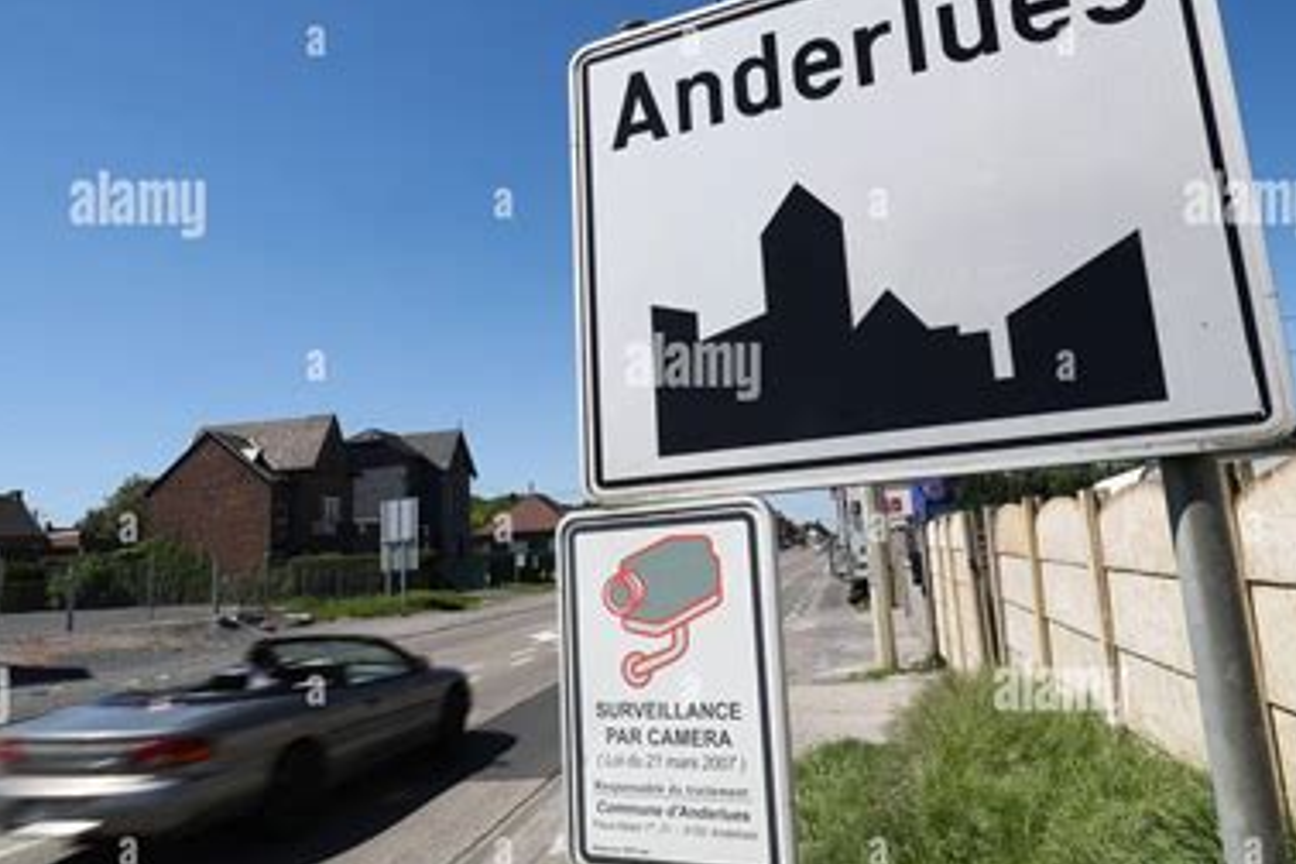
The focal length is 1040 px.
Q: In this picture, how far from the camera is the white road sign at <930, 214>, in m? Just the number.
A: 1.40
